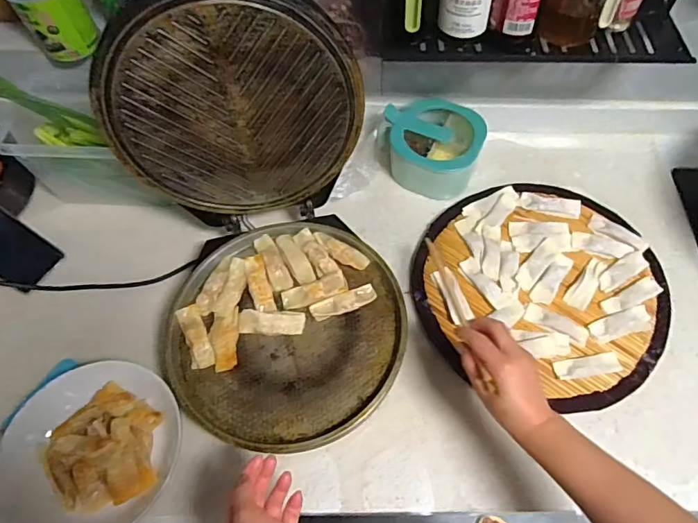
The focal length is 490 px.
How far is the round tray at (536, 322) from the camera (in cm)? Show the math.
Edges: (413, 299), (670, 299)
Physical size ≈ 37.1 cm
Size in the image = 670 − 413 = 257 px
Distance = focal length × physical size ÷ size in the image = 490 × 37.1 ÷ 257 = 70.7 cm
